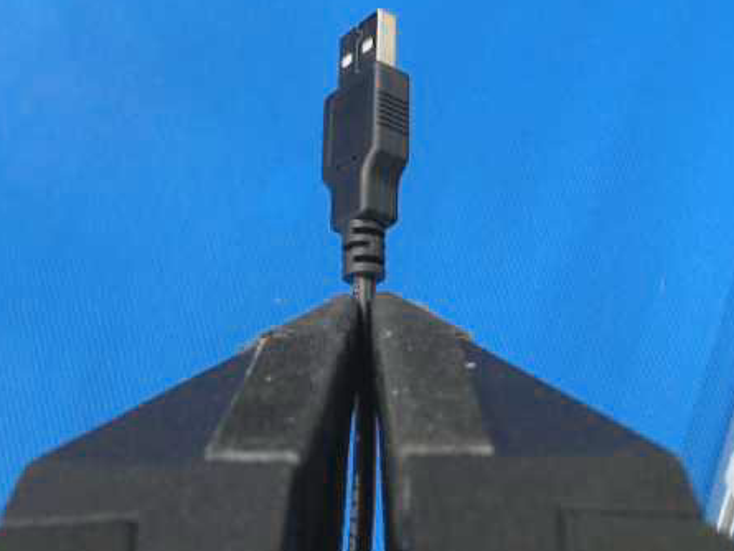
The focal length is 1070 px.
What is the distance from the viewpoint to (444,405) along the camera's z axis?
0.327 feet

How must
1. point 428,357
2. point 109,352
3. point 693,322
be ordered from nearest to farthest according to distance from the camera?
point 428,357
point 109,352
point 693,322

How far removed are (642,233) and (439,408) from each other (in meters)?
0.20

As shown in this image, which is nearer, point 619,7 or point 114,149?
point 114,149

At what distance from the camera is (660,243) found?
0.28 metres

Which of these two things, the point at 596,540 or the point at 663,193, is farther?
the point at 663,193

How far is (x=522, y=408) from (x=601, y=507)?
0.079 ft

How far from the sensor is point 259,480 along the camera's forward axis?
0.255ft

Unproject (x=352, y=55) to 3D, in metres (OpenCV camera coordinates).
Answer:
(-0.002, -0.035, 0.173)

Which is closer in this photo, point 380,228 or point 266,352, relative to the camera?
point 266,352

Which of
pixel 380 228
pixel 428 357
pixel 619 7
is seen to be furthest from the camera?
pixel 619 7

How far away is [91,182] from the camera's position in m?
0.27

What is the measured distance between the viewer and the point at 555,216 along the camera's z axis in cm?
27.9

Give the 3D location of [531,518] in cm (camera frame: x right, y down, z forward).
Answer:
(1.1, 1.7, 7.4)

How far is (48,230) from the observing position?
259 millimetres

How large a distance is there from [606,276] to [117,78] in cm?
13.5

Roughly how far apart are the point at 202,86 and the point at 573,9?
107 mm

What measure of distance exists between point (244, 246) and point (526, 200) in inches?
2.93

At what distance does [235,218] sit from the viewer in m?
0.27

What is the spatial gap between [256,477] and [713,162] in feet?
0.79

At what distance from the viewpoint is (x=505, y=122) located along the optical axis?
0.29 meters

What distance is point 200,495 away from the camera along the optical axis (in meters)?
0.08

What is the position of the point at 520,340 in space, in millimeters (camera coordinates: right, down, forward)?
(38, 16, 265)
